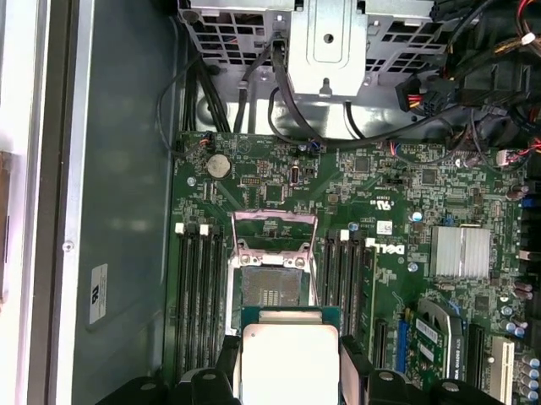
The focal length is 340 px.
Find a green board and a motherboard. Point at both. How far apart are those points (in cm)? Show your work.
Green board: at (361, 189), depth ≈ 28.8 cm
Motherboard: at (365, 232), depth ≈ 28.7 cm
Offset across the image ≈ 3.7 cm
Depth offset = 28.8 − 28.7 = 0.1 cm
Total distance = √(offset across the image² + depth offset²) = √(3.7² + 0.1²) = 3.7 cm
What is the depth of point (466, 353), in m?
0.283
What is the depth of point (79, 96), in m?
0.142
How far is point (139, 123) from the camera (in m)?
0.218
